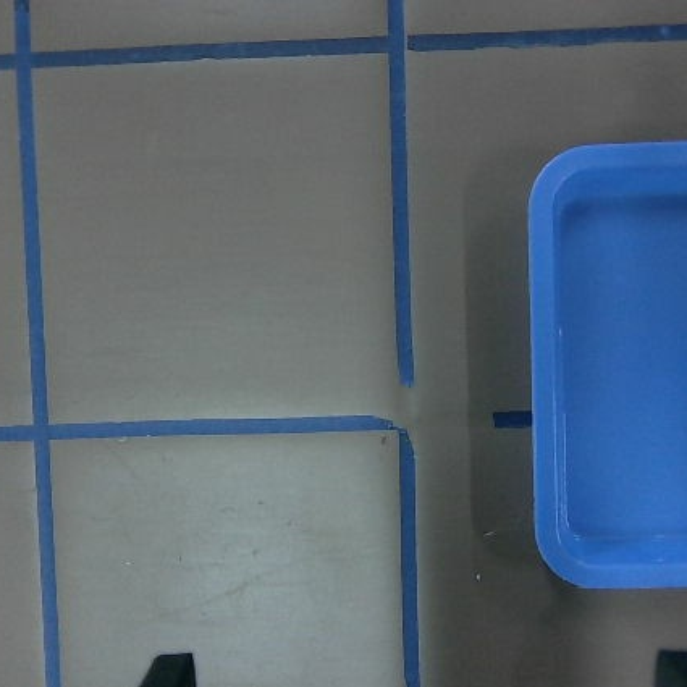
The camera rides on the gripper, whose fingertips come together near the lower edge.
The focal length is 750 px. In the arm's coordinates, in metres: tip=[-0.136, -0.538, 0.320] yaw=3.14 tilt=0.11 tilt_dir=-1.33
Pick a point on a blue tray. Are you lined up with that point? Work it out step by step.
Blue tray: at (684, 254)
Where the gripper would land: (408, 475)
Gap right in the picture ≈ 0.177 m
Gap up in the picture ≈ 0.136 m
Picture right, in the arm's axes = (cos(yaw), sin(yaw)) = (cos(3.14), sin(3.14)) = (-1.000, 0.002)
Picture up, in the arm's axes = (-sin(yaw), cos(yaw)) = (-0.002, -1.000)
Move = gap right × picture right + gap up × picture up = 0.177 × (-1.000, 0.002) + 0.136 × (-0.002, -1.000) = (-0.177, -0.136) m
Goal = tip + move = (-0.136, -0.538) + (-0.177, -0.136) = (-0.313, -0.674) m
Length of the move = √((-0.177)² + (-0.136)²) = 0.223 m
Lined up (within 0.02 m)? 0.223 ≥ 0.02, so no
